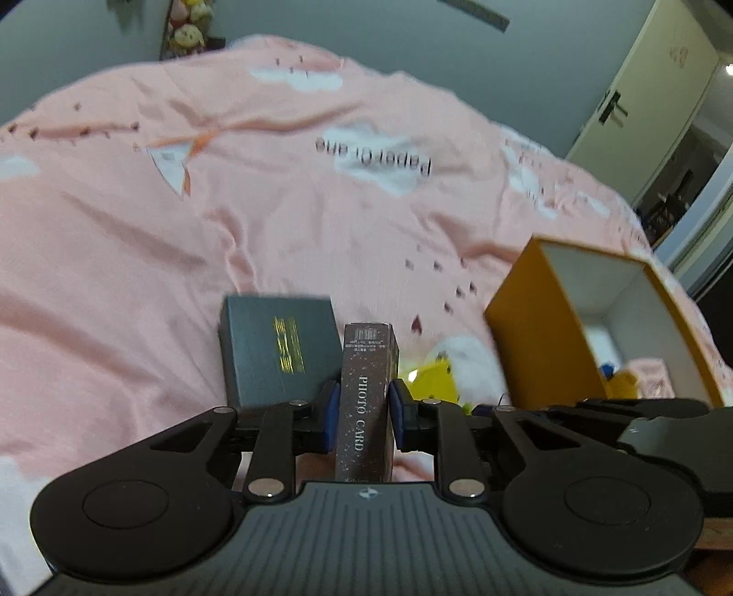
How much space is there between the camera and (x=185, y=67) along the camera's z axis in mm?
371

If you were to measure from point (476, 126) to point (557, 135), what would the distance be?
5.817 ft

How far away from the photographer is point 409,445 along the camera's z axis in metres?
0.101

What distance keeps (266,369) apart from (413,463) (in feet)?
0.406

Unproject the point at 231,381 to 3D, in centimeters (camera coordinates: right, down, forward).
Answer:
(-7.7, 4.3, 18.1)

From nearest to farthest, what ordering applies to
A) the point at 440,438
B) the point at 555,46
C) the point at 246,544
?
the point at 246,544 < the point at 440,438 < the point at 555,46

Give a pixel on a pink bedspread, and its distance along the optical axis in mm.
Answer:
(183, 239), 222 mm

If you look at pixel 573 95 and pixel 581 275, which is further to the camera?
pixel 573 95

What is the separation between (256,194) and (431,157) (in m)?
0.290

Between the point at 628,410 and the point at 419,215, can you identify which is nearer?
the point at 628,410

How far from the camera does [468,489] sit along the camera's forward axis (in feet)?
0.189

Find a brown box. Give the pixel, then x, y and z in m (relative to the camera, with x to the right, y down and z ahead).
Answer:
[367, 399], at (0.001, 0.038, 0.138)

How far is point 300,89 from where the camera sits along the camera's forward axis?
0.473m

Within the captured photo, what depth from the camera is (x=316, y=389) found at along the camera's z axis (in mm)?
197

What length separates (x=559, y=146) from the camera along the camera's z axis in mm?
1796

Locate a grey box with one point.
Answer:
(280, 351)

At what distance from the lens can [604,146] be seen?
5.410ft

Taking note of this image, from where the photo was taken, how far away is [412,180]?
47.7 centimetres

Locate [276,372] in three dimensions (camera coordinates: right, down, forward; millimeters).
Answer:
(-52, 38, 190)

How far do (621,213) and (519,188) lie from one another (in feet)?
2.704
